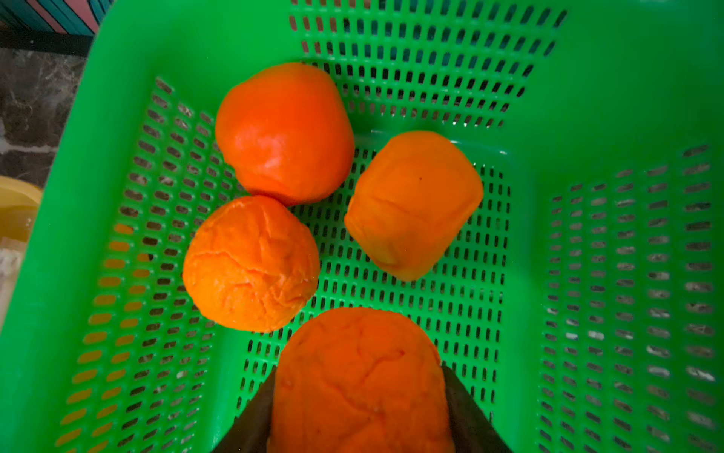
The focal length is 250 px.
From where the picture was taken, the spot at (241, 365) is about 6.8 inches away.
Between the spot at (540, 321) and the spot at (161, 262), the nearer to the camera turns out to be the spot at (161, 262).
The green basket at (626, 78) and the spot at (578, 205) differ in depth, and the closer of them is the green basket at (626, 78).
